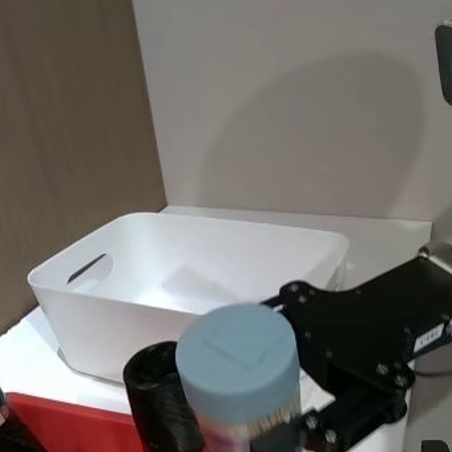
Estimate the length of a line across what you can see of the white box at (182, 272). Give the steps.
True size ~ 27.6 cm
Opposite edges: (53, 328), (286, 227)
Size in the image = sqrt((286 - 53)**2 + (328 - 227)**2) = 254 px
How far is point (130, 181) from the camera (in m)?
0.87
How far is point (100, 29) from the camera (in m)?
0.76
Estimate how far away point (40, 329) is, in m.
0.65
